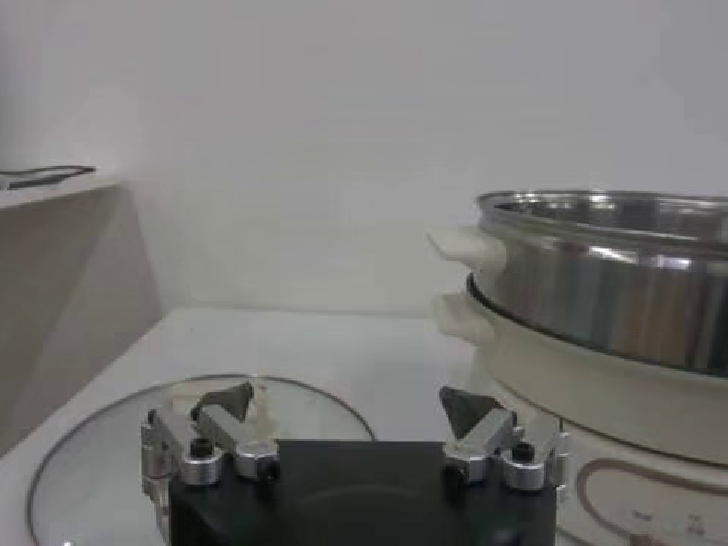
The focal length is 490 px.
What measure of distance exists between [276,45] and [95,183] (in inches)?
12.47

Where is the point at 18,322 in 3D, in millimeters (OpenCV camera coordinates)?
(-602, 87, 802)

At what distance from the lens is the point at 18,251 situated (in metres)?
0.766

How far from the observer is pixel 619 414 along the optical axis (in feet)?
0.974

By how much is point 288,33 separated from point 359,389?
1.615ft

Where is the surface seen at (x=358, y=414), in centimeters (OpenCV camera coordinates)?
(-0.7, 14.2, 48.9)

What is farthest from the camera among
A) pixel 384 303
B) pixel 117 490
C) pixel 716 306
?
pixel 384 303

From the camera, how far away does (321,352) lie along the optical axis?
0.626 meters

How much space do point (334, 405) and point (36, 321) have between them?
613mm

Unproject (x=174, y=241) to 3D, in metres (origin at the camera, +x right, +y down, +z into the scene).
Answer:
(-0.301, -0.050, 0.752)

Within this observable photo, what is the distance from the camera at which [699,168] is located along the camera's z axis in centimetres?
70.4

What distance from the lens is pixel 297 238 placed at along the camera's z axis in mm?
744

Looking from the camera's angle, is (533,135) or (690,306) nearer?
(690,306)

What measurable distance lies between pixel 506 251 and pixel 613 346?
0.305 ft

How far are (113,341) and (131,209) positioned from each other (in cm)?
23.7

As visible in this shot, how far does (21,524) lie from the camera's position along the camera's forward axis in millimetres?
343

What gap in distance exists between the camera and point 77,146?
71.5cm

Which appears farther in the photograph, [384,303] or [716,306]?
[384,303]

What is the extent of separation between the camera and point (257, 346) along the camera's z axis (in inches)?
24.94

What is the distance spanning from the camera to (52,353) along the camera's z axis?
81.8cm

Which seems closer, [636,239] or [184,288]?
[636,239]

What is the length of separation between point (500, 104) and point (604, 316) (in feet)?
1.574

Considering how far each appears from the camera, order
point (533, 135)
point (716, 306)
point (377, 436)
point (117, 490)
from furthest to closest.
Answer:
point (533, 135), point (377, 436), point (117, 490), point (716, 306)
